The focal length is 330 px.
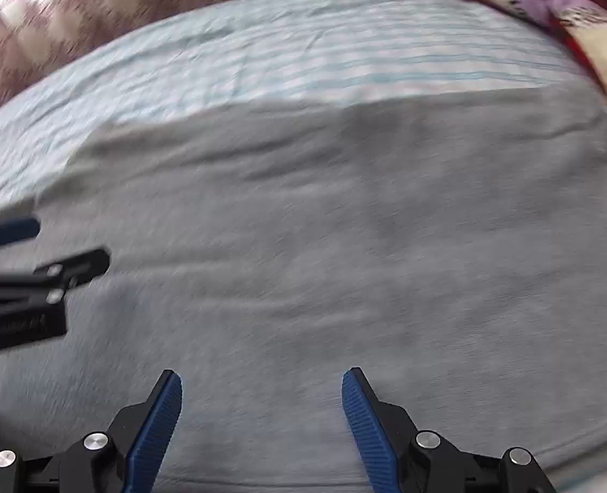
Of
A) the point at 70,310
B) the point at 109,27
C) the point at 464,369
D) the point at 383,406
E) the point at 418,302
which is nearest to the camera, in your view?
the point at 383,406

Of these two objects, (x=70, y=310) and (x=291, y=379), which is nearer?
(x=291, y=379)

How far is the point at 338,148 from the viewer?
20.6 centimetres

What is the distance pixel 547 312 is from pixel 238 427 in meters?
0.157

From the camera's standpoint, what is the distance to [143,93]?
0.350 metres

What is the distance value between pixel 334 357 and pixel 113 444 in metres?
0.095

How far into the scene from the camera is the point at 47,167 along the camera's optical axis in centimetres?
30.0

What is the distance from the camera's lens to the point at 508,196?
0.171 meters

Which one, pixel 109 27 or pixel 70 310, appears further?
pixel 109 27

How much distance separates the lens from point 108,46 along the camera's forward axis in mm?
490

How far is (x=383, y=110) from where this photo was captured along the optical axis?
209mm

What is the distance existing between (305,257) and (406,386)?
0.080m

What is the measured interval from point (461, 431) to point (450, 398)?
0.049 feet

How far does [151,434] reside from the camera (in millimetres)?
73

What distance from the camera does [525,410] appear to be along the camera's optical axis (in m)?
0.104

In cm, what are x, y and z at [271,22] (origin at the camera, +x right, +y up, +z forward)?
(-3.4, 33.0, 40.6)

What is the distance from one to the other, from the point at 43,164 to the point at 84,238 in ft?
0.677

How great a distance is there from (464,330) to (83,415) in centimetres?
18.9

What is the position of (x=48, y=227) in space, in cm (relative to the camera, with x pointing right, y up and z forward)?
(-22.3, 2.5, 23.2)

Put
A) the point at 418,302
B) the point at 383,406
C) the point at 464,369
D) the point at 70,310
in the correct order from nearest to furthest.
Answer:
the point at 383,406
the point at 464,369
the point at 418,302
the point at 70,310

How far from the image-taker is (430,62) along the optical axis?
27.6 centimetres

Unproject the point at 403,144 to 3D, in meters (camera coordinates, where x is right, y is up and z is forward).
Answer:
(0.065, 0.066, 0.202)
